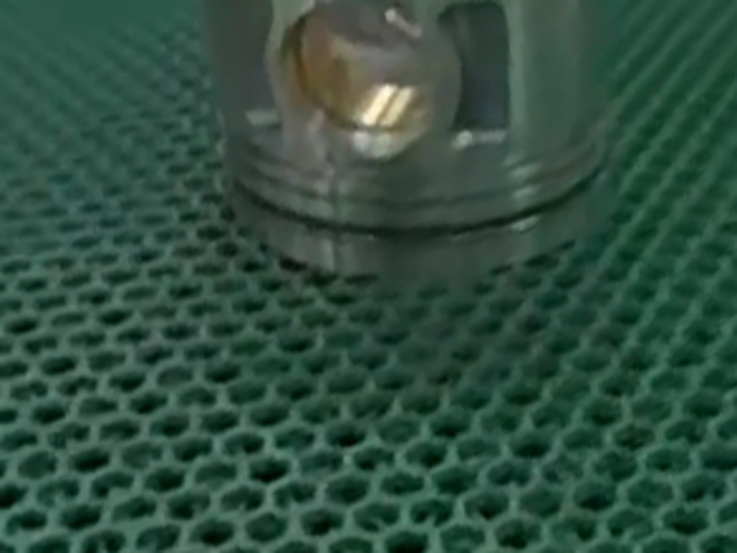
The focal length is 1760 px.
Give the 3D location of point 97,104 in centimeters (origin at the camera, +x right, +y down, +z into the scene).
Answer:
(-8.6, -5.4, 56.0)

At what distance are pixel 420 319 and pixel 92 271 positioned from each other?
99mm

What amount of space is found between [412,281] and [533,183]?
41 millimetres

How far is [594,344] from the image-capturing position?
1.421ft

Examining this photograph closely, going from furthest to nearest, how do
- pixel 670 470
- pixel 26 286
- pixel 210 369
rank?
1. pixel 26 286
2. pixel 210 369
3. pixel 670 470

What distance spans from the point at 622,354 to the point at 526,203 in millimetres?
55

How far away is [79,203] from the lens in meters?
0.522

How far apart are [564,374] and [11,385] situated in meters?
0.137

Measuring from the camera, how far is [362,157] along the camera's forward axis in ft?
1.499

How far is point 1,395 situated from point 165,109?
0.153 m

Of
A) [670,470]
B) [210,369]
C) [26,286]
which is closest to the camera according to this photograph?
[670,470]

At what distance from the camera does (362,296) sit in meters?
0.465

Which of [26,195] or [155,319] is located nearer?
[155,319]

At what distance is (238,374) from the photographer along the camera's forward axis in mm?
435

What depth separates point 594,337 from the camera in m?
0.436

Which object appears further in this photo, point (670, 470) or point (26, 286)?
point (26, 286)

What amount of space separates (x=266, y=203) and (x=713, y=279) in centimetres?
12.2

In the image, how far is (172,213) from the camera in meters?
0.516

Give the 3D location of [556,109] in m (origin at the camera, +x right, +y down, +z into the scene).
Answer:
(0.050, -0.044, 0.468)

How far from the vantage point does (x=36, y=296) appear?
481 mm

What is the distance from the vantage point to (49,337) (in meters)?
0.461

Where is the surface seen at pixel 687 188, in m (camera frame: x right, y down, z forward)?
(0.091, -0.025, 0.502)
